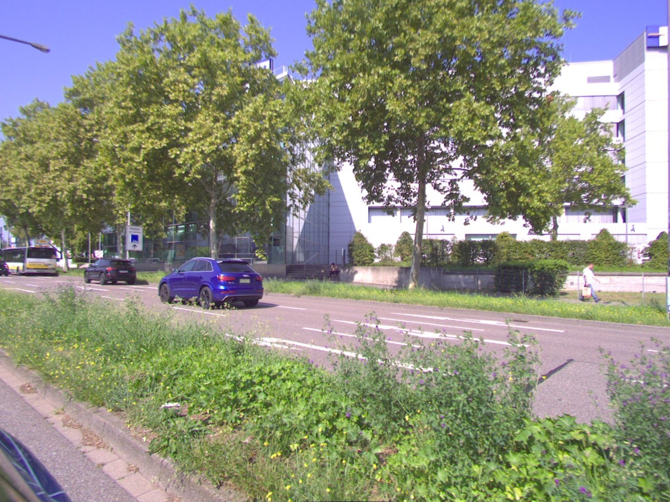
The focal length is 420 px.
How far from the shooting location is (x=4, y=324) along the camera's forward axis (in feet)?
24.1

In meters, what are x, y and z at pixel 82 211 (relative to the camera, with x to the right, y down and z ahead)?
(-21.99, -3.30, 37.48)

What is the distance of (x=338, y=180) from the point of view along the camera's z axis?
59496 millimetres

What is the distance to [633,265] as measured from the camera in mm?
25474

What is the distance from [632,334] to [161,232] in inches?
1390

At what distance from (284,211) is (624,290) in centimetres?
2094

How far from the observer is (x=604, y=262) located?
25.5 metres

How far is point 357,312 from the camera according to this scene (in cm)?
1285

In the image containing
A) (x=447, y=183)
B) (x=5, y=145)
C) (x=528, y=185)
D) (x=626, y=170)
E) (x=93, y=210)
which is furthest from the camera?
(x=5, y=145)

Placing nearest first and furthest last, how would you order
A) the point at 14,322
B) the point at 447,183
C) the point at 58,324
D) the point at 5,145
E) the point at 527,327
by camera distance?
1. the point at 58,324
2. the point at 14,322
3. the point at 527,327
4. the point at 447,183
5. the point at 5,145

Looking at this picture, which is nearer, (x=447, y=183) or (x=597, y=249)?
(x=447, y=183)

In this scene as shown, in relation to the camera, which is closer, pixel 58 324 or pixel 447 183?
pixel 58 324

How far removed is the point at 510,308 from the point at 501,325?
7.09 feet

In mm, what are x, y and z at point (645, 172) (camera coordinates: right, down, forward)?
(37429, -9213, 48609)

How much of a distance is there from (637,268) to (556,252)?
4827 millimetres

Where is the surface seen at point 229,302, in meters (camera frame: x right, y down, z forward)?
(-2.97, 1.42, 11.95)

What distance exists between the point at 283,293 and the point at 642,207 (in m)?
53.8

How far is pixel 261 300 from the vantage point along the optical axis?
39.4 ft

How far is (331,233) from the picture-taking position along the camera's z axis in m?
59.3

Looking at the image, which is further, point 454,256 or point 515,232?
point 515,232

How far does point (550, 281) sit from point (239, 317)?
54.8 ft

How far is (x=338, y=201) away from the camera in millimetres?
59387

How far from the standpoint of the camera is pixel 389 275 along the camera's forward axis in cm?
2811
